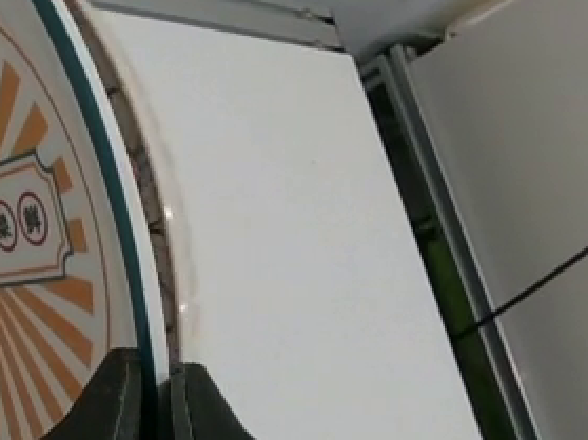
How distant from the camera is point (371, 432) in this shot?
0.558 metres

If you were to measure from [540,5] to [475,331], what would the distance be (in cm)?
33.1

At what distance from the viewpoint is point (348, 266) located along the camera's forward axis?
0.607m

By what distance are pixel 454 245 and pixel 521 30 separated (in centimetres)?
22.6

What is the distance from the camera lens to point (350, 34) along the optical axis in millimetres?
895

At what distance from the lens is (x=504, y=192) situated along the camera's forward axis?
0.894m

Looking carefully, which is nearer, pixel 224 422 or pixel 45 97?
pixel 224 422

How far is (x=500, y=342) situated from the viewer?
2.892 ft

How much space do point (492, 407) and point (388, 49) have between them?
1.311ft

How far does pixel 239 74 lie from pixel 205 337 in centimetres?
20.8

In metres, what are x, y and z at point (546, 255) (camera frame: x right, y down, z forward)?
(0.247, 0.037, 0.867)

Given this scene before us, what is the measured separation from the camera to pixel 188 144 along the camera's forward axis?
52.5 cm

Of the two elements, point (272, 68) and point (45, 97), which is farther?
point (272, 68)

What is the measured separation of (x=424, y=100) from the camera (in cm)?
94.6

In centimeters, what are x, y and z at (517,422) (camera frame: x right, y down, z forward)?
(22.1, 20.4, 86.7)

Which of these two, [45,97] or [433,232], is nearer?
[45,97]

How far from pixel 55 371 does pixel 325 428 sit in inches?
14.45

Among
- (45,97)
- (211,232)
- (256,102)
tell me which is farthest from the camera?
(256,102)

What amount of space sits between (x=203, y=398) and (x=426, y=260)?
82.3cm

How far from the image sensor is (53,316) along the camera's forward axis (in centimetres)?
17.5

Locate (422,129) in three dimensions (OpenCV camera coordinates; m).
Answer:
(0.136, -0.097, 0.935)

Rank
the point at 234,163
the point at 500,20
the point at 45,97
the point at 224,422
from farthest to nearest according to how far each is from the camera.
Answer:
the point at 500,20 → the point at 234,163 → the point at 45,97 → the point at 224,422

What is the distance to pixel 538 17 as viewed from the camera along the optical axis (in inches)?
34.16
